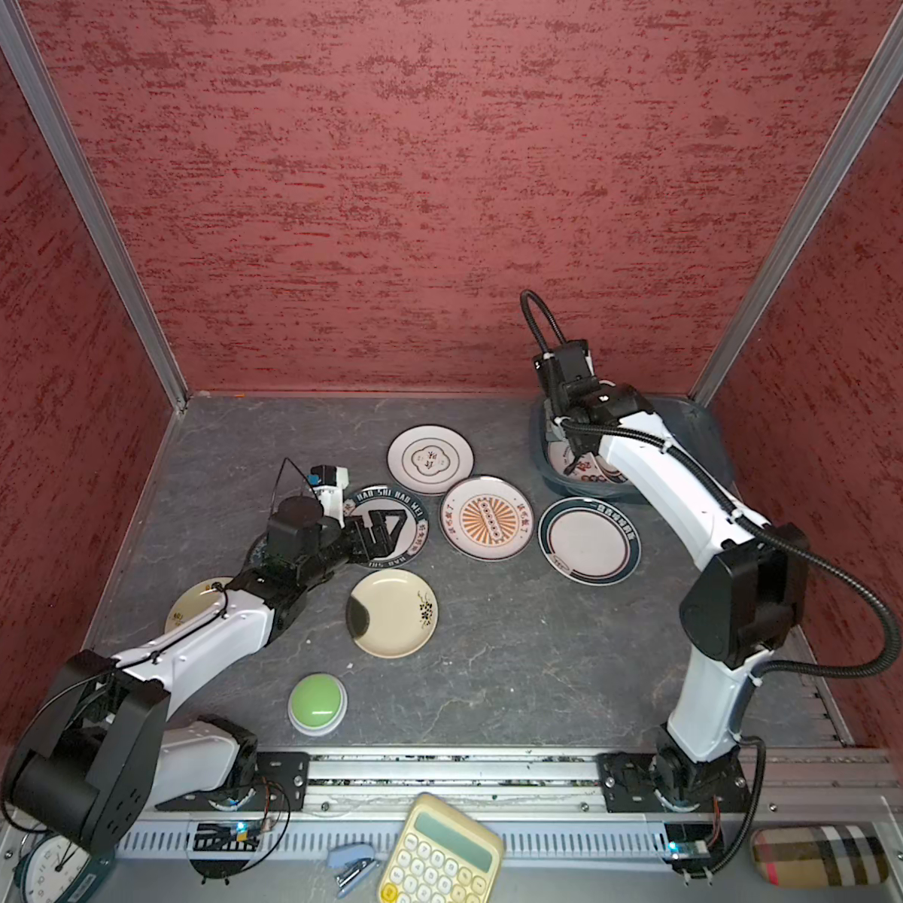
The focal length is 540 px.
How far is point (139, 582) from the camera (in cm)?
94.9
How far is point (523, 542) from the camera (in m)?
0.993
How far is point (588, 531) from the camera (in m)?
1.018
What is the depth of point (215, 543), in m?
1.000
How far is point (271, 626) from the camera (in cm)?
61.8
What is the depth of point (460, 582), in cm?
95.7
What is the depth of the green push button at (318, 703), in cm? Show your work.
Physical size ≈ 9.3 cm
Edges: (295, 681), (340, 725)
Size in the image = √((340 − 295)² + (725 − 681)²) = 63 px
Distance from the camera = focal length × physical size ÷ size in the image = 540 × 9.3 ÷ 63 = 79.7 cm
